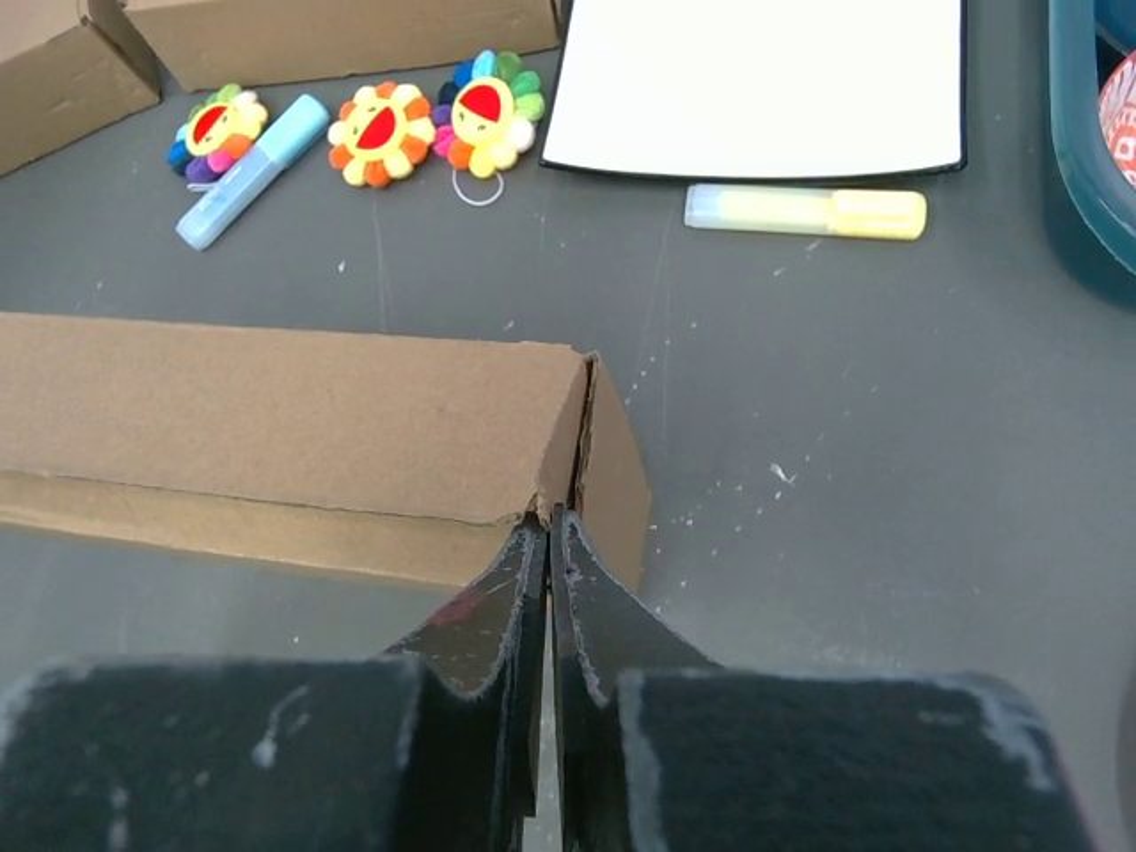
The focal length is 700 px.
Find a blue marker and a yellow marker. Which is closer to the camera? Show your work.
Blue marker: pixel (297, 128), depth ≈ 42.2 cm
Yellow marker: pixel (874, 213), depth ≈ 33.9 cm
Compare the depths: 33.9 < 42.2
Answer: yellow marker
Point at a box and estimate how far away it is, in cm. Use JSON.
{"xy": [364, 453], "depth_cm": 16.3}
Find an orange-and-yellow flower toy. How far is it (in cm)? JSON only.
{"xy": [380, 137], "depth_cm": 40.4}
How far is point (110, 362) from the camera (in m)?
0.195
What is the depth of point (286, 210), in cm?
42.6
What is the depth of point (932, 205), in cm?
35.1
